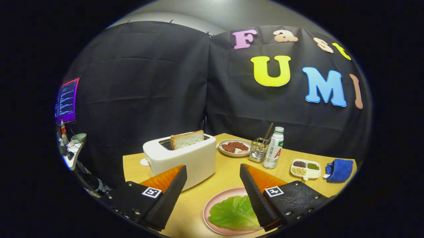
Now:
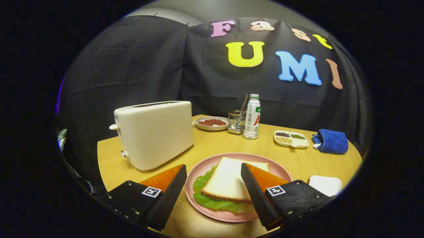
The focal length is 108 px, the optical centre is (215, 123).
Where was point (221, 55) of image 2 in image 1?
[247, 71]
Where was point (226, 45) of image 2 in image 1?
[251, 59]
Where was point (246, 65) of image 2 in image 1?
[273, 84]
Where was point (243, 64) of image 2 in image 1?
[269, 83]
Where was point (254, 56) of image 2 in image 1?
[281, 74]
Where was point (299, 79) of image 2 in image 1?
[326, 100]
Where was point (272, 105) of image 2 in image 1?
[296, 129]
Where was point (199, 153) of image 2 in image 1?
[219, 183]
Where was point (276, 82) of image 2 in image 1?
[303, 104]
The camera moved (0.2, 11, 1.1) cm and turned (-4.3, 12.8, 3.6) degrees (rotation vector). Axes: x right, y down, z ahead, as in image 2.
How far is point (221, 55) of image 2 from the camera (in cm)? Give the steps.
In image 1: (247, 71)
Lens distortion: too large to triangulate
Depth ≈ 74.4 cm
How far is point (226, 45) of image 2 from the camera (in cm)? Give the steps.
In image 1: (251, 59)
Lens distortion: too large to triangulate
Depth ≈ 69.9 cm
